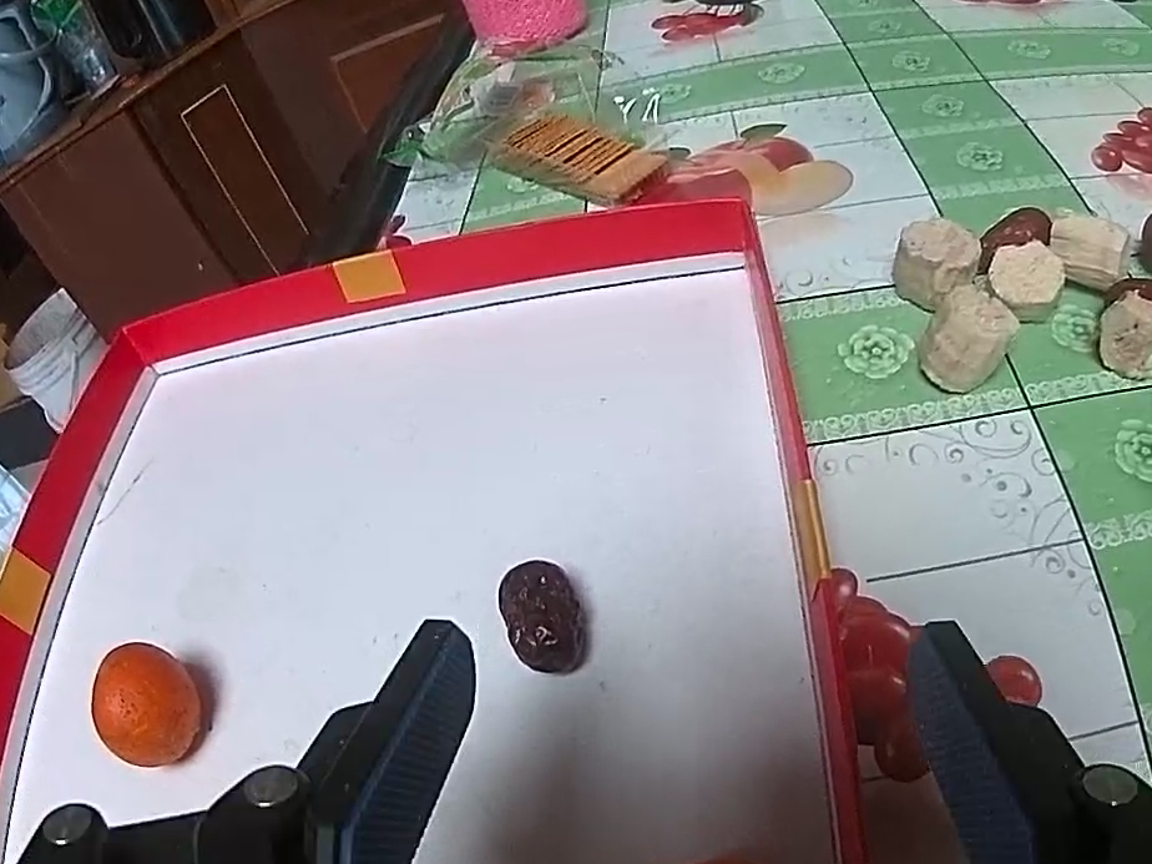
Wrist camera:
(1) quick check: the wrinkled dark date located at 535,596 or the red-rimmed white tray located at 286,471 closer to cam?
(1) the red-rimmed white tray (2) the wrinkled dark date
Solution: 2
